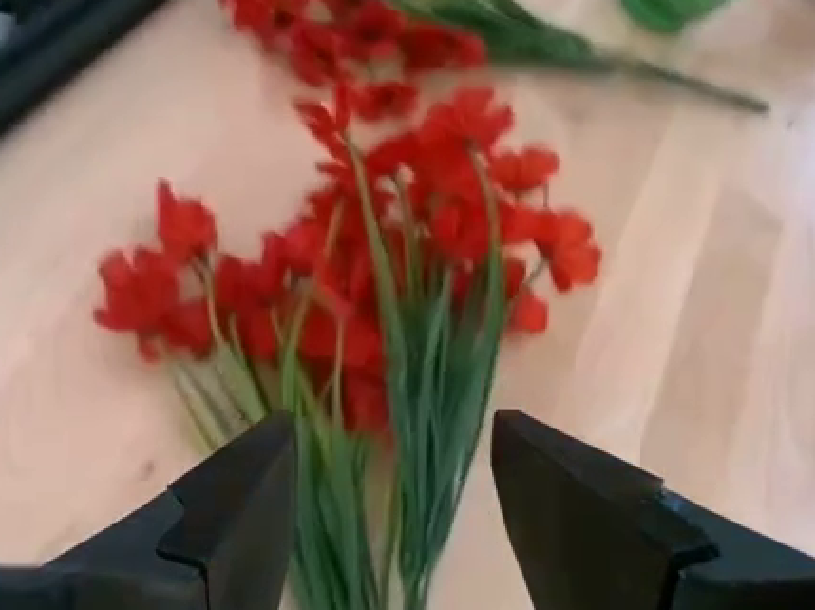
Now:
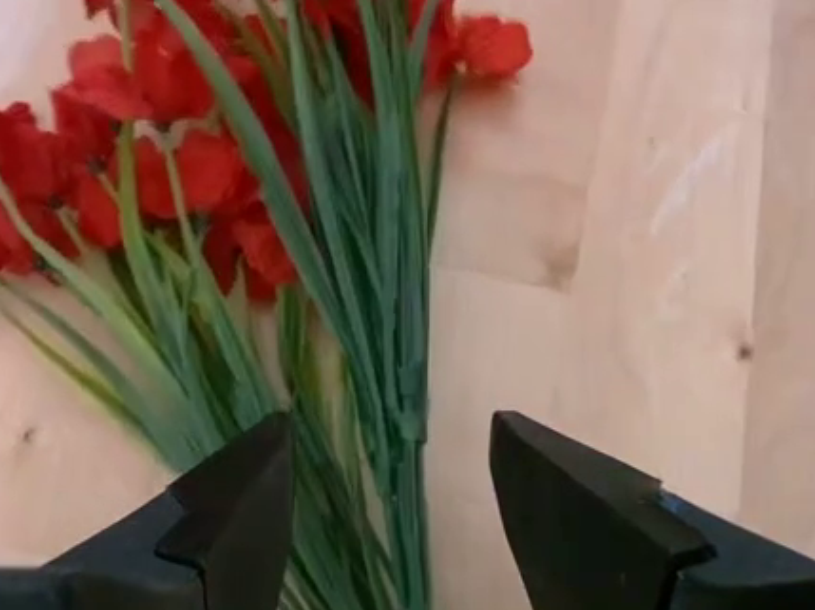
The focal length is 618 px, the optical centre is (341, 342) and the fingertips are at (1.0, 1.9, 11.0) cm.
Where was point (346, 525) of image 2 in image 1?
out of view
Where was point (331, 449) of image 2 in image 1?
[371, 542]
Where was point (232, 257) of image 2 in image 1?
[346, 402]
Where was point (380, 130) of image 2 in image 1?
[477, 344]
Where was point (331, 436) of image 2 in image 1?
[374, 534]
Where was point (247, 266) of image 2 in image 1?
[356, 410]
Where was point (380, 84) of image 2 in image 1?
[490, 318]
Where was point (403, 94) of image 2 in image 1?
[498, 328]
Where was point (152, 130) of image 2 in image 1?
[329, 301]
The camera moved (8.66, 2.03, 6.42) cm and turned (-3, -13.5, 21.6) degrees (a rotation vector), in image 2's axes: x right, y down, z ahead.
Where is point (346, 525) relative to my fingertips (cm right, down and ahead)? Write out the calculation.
In image 1: out of view, so can't triangulate
Estimated depth ≈ 13.9 cm
Right of the camera = (x − centre x) × depth / focal length = (346 − 341) × 13.9 / 618 = 0.1 cm
Down from the camera = (y − centre y) × depth / focal length = (525 − 342) × 13.9 / 618 = 4.1 cm
From the fingertips = (right, down, depth) − fingertips = (0.1, 4.1, 13.9) − (1.0, 1.9, 11.0) = (-0.9, 2.2, 2.9) cm
Between the fingers? no
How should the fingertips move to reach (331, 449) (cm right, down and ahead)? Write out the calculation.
In image 1: (371, 542)
Lens distortion: small
With the camera's turn undone = (371, 542) rotated by (3, 13.5, -21.6) degrees = (586, 463)
Parallax in x = 586 − 331 = 255 px
Pixels from centre = 586 − 341 = 245 px
Depth = (focal length × move right − pixels from centre × move ahead) / parallax = (618 × 8.66 − 245 × 6.42) / 255 = (5351.88 − 1572.9) / 255 = 3778.98 / 255 = 14.8 cm
Right of the camera = (x − centre x) × depth / focal length = (331 − 341) × 14.8 / 618 = -0.2 cm
Down from the camera = (y − centre y) × depth / focal length = (449 − 342) × 14.8 / 618 = 2.6 cm
From the fingertips = (right, down, depth) − fingertips = (-0.2, 2.6, 14.8) − (1.0, 1.9, 11.0) = (-1.2, 0.7, 3.8) cm
Between the fingers? no
